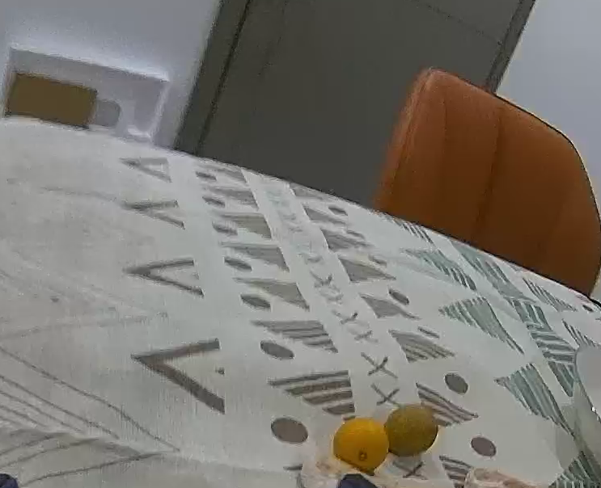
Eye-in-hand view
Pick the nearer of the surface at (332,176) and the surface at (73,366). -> surface at (73,366)
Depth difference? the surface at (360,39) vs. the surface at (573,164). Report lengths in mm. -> 739
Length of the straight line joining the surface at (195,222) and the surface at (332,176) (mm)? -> 1476
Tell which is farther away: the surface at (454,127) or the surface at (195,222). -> surface at (454,127)
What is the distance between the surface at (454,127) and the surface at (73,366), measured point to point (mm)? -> 715
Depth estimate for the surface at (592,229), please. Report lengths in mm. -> 927
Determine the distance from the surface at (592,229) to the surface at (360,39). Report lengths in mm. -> 984
